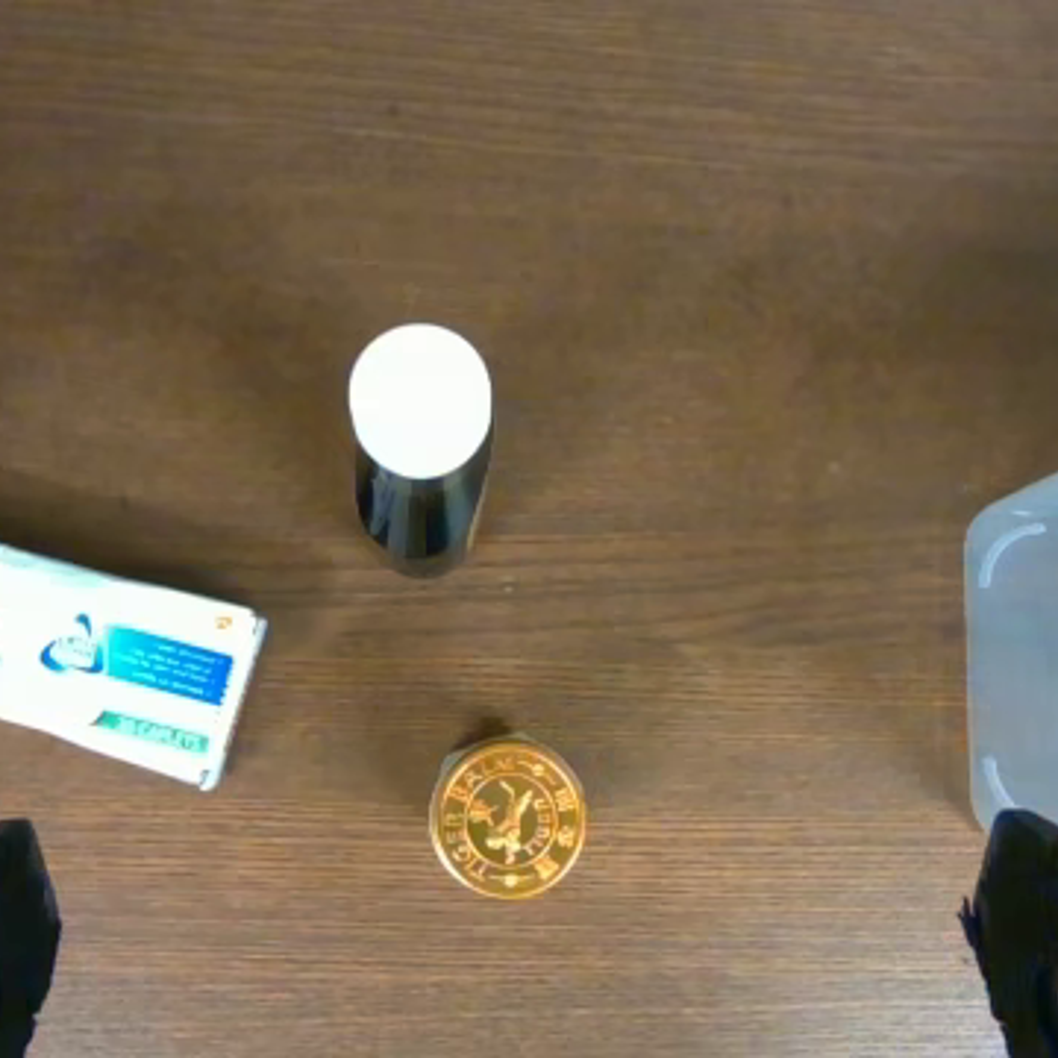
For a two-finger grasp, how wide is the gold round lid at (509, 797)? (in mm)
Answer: ~40 mm
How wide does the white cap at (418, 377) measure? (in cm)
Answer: ~3 cm
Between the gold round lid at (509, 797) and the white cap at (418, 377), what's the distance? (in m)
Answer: ~0.11 m
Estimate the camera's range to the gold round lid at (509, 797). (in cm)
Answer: ~24 cm
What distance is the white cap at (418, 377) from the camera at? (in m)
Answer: ~0.20 m
